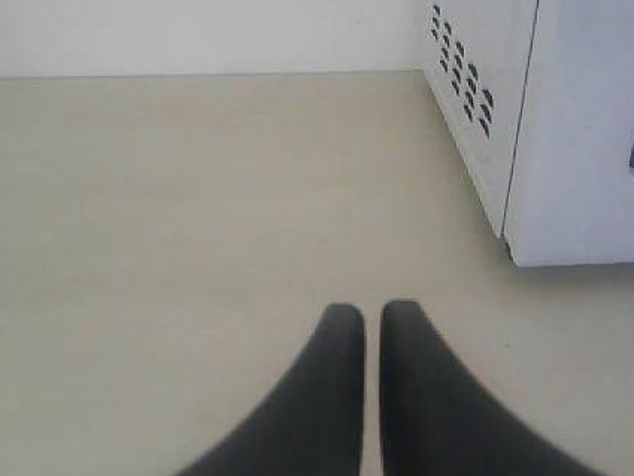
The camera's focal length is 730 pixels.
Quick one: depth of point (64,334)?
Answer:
14.6 in
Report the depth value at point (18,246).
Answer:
16.8 in
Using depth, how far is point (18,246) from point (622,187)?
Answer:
13.0 in
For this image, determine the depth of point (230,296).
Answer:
15.6 in
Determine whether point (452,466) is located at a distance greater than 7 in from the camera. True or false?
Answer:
False
